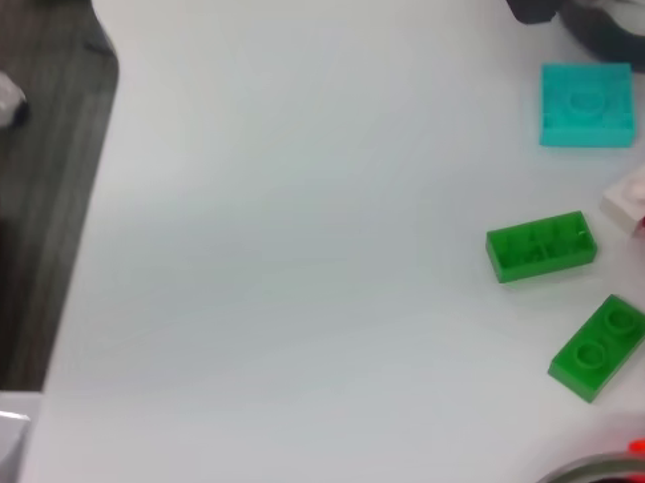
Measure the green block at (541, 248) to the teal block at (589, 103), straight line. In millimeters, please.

About 63 mm

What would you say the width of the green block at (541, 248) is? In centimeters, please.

About 1.8 cm

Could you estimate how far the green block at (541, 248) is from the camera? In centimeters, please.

About 27.0 cm

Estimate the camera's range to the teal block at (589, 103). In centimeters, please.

About 29.3 cm

